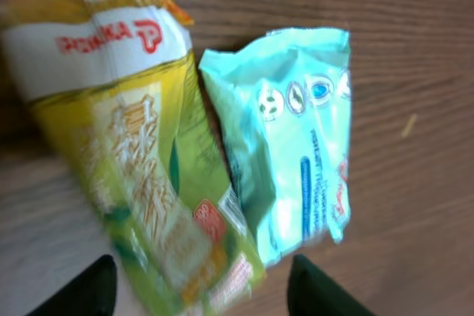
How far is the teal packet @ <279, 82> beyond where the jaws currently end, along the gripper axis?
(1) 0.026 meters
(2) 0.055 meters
(2) 0.055 meters
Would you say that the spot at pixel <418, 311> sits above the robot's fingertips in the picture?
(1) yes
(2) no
(2) no
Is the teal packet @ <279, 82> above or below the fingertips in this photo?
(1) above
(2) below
(1) above
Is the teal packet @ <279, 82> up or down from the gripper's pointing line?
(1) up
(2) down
(1) up
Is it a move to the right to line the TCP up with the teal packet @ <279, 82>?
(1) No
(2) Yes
(2) Yes
